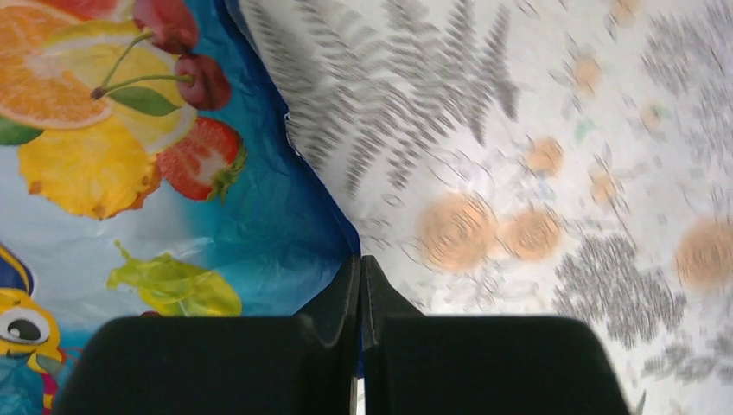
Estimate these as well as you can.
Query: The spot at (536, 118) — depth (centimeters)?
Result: About 17.7 centimeters from the camera.
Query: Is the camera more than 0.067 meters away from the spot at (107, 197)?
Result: Yep.
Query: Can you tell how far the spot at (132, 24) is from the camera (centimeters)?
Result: About 12.5 centimeters from the camera.
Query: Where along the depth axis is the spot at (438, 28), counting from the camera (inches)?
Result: About 6.4 inches.
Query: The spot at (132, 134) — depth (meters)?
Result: 0.129 meters, roughly.
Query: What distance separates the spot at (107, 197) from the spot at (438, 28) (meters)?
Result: 0.149 meters
